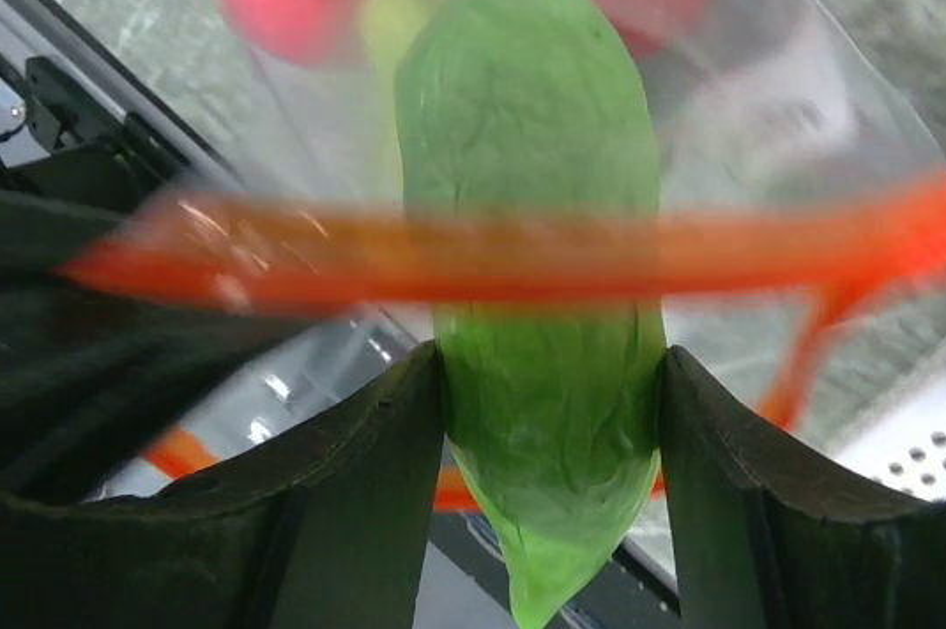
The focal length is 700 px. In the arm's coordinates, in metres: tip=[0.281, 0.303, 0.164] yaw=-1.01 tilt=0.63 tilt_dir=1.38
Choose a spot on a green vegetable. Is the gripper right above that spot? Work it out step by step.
Green vegetable: pixel (520, 94)
Going straight down, the gripper lands at: (551, 358)
Error right in the picture ≈ 0.007 m, after correcting for the viewing angle (in raw pixels, the point is left of the landing spot)
Error up in the picture ≈ 0.060 m
Picture right, in the arm's axes = (cos(yaw), sin(yaw)) = (cos(-1.01), sin(-1.01)) = (0.532, -0.847)
Picture up, in the arm's axes = (-sin(yaw), cos(yaw)) = (0.847, 0.532)
Move = error right · picture right + error up · picture up = 0.007 · (0.532, -0.847) + 0.060 · (0.847, 0.532) = (0.055, 0.026) m
Target = tip + move = (0.281, 0.303) + (0.055, 0.026) = (0.336, 0.329) m
Distance to move = √(0.055² + 0.026²) = 0.061 m
Lined up (within 0.02 m)? 0.061 ≥ 0.02, so no
